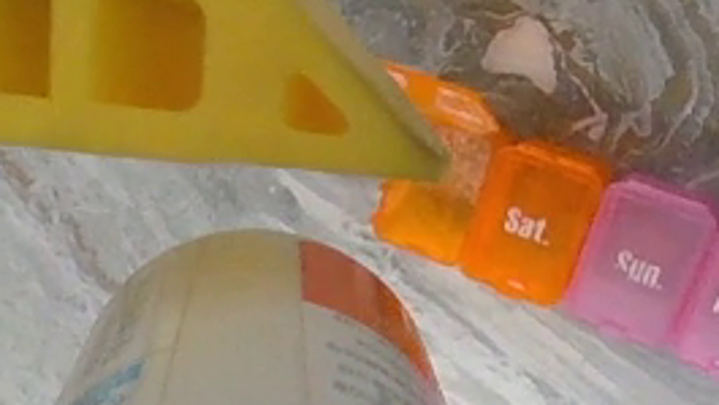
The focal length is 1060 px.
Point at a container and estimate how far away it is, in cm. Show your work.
Location: (609, 251)
Opposite edges: (610, 334), (670, 191)
Size in pixels = √((670 − 610)² + (334 − 191)²) = 155 px
Real size ≈ 4.0 cm
Depth = focal length × real size / size in pixels = 1060 × 4.0 / 155 = 27.4 cm
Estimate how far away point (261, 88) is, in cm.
9.4
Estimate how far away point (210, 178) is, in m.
0.35
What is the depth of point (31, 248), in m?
0.40
